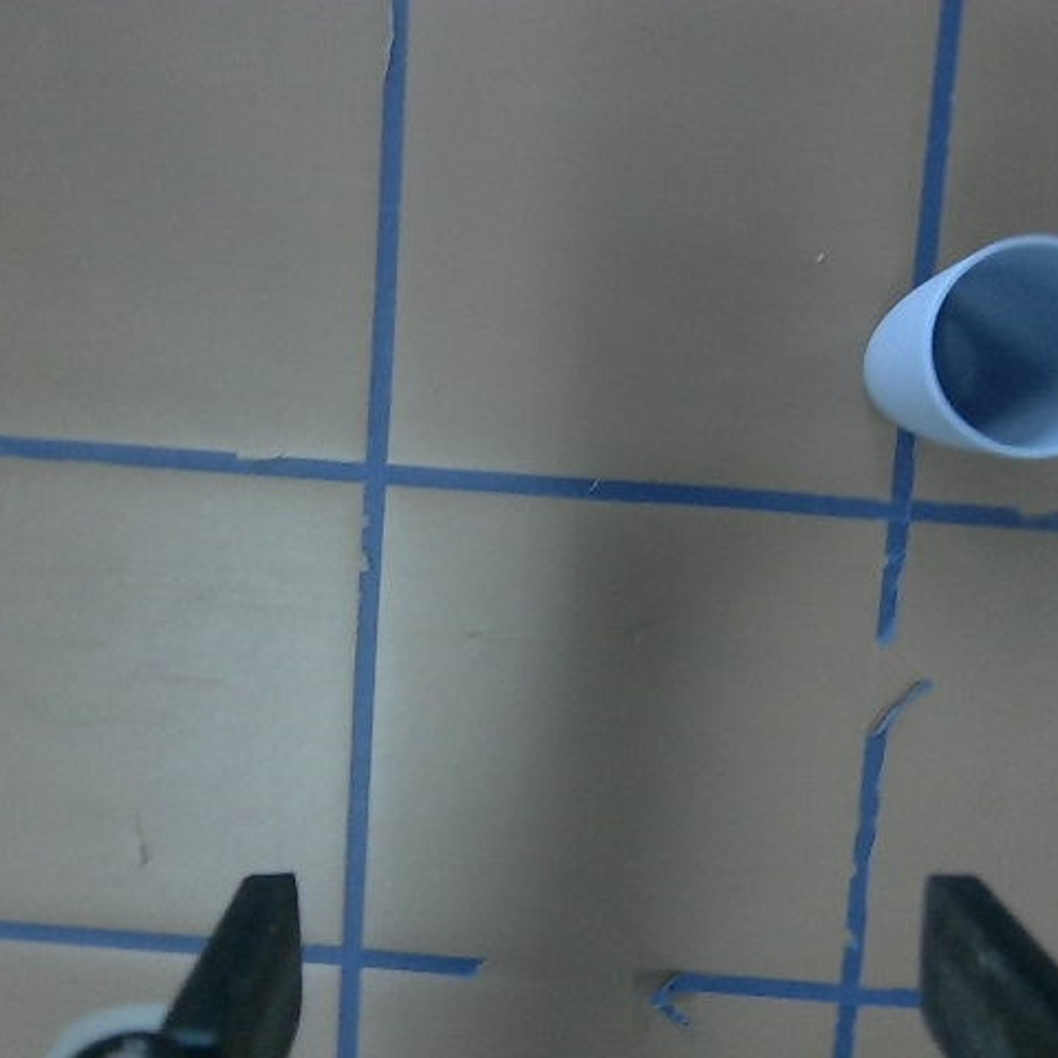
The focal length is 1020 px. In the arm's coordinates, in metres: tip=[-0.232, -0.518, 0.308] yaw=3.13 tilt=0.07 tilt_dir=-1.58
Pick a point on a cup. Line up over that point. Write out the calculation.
Cup: at (1010, 358)
Where the gripper would land: (557, 626)
Offset right in the picture ≈ 0.196 m
Offset up in the picture ≈ 0.115 m
Picture right, in the arm's axes = (cos(yaw), sin(yaw)) = (cos(3.13), sin(3.13)) = (-1.000, 0.012)
Picture up, in the arm's axes = (-sin(yaw), cos(yaw)) = (-0.012, -1.000)
Move = offset right × picture right + offset up × picture up = 0.196 × (-1.000, 0.012) + 0.115 × (-0.012, -1.000) = (-0.197, -0.113) m
New position = tip + move = (-0.232, -0.518) + (-0.197, -0.113) = (-0.429, -0.631) m
Length of the move = √((-0.197)² + (-0.113)²) = 0.227 m
Lined up to begin with (within 0.02 m)? 0.227 ≥ 0.02, so no
